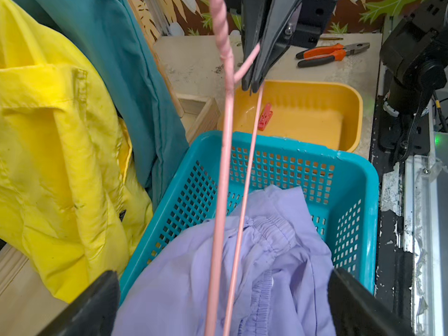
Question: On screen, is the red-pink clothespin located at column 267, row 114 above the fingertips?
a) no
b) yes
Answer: b

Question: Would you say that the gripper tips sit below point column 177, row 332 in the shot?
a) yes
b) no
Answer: b

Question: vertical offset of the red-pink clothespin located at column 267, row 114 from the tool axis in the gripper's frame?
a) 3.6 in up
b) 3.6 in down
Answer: b

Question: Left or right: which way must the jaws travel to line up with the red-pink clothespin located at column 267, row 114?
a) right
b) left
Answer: a

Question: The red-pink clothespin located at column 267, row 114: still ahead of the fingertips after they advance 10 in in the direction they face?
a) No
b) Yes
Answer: b

